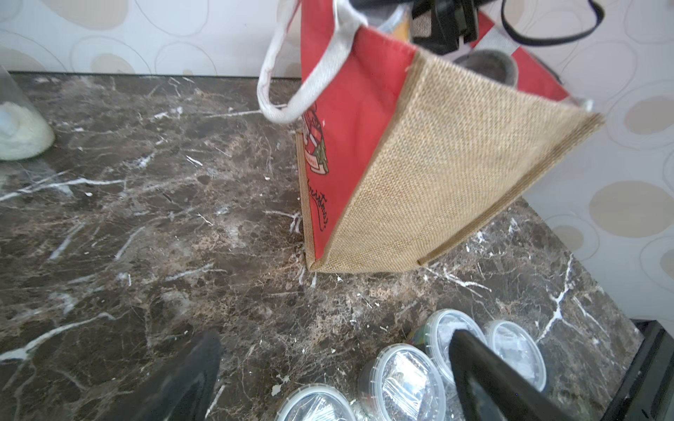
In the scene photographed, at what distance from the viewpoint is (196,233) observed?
0.949ft

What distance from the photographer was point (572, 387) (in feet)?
1.07

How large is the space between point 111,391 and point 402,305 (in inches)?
12.03

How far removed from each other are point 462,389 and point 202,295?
0.26 meters

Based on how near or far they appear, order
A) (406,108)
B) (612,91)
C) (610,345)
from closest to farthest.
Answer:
(406,108)
(610,345)
(612,91)

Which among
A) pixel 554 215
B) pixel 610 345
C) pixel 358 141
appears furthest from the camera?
pixel 554 215

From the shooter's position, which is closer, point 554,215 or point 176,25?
point 176,25

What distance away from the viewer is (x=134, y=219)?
0.28m

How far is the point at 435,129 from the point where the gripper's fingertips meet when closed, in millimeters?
137

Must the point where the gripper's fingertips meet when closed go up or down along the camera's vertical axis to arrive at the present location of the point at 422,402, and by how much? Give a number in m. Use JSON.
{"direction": "down", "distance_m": 0.109}

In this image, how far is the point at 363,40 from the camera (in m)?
0.15

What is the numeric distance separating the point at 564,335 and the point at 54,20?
0.88 metres

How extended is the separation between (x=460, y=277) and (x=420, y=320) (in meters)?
0.11

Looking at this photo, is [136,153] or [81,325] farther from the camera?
[136,153]

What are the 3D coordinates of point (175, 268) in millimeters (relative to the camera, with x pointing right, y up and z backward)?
(-177, -62, -263)

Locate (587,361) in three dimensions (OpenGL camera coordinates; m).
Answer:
(0.384, -0.215, -0.356)

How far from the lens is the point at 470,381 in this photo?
0.08 meters

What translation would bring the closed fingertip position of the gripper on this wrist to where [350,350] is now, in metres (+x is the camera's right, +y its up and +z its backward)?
(0.018, -0.100, -0.175)

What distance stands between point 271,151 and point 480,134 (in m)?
0.31

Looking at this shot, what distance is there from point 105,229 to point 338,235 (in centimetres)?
26.2

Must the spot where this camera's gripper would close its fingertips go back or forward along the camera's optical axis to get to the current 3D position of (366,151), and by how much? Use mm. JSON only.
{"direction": "forward", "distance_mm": 95}

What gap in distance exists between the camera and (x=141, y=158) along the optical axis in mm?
320

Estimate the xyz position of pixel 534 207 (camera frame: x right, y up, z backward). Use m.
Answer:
(0.488, 0.007, -0.574)

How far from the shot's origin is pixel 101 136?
319 millimetres

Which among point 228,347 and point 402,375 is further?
point 228,347

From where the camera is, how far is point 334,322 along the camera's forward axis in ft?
0.92

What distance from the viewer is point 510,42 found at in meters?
0.28
